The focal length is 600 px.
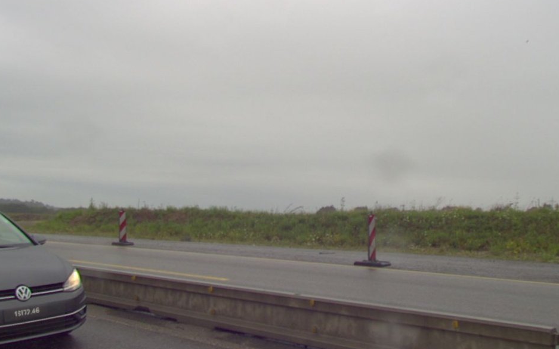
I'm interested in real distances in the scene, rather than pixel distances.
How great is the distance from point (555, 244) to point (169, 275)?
41.6ft

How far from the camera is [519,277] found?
38.9 ft

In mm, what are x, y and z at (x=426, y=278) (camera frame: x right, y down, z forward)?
(2880, 1989, 11681)

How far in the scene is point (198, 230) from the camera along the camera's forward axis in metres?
29.8

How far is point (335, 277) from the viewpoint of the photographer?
38.5 feet

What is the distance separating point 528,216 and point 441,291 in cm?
1251

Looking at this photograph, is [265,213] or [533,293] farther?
[265,213]

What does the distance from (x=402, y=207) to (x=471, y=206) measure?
361cm

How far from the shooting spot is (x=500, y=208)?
81.4 ft

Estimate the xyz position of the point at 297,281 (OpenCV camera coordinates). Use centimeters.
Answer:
(35, 199, 1135)

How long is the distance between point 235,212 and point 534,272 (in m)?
19.8

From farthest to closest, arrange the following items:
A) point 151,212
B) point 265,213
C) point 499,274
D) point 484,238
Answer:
1. point 151,212
2. point 265,213
3. point 484,238
4. point 499,274

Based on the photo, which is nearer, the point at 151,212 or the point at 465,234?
the point at 465,234

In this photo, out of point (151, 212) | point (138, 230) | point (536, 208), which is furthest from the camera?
point (151, 212)

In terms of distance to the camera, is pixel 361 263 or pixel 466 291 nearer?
pixel 466 291

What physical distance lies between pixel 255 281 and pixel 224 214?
19563 millimetres

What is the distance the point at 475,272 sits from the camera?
12.5 m

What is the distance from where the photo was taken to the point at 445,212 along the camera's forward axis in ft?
87.7

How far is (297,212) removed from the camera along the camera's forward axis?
3293 cm

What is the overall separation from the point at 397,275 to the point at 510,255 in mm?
6719

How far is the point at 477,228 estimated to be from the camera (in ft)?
69.4

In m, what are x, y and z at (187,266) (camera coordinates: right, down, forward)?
(-2.14, 2.08, 13.72)

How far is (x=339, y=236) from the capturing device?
24.1m
